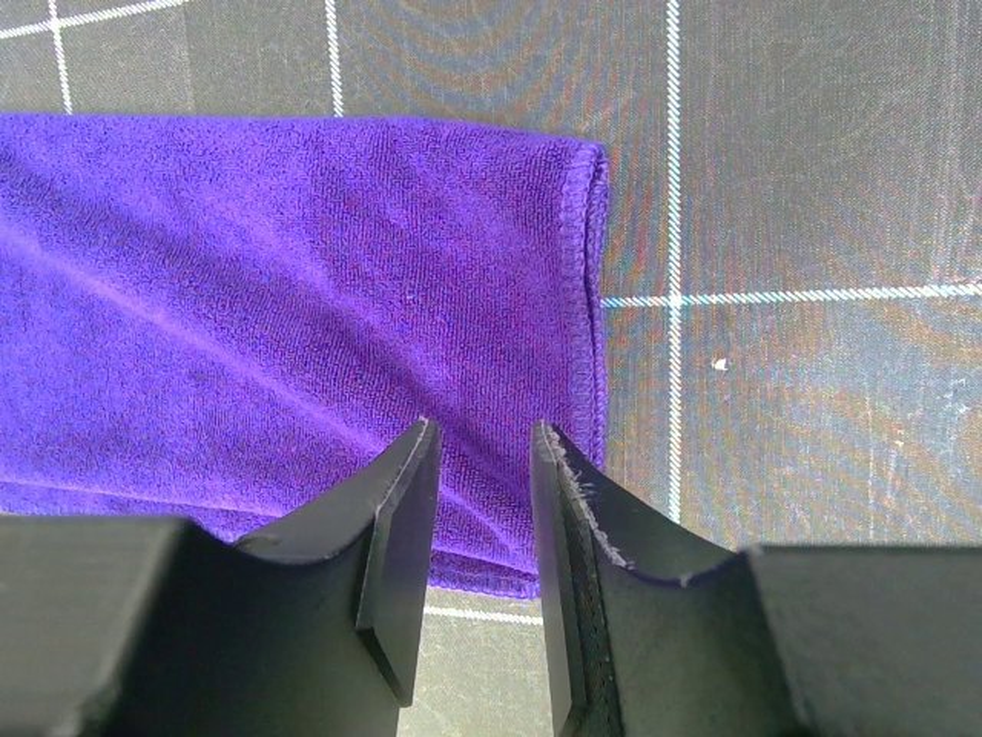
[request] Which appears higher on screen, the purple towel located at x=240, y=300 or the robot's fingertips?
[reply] the purple towel located at x=240, y=300
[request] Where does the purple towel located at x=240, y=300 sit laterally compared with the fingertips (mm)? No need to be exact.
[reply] left 80 millimetres
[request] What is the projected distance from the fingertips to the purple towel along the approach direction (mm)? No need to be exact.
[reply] around 60 millimetres
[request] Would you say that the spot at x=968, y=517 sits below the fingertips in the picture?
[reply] yes
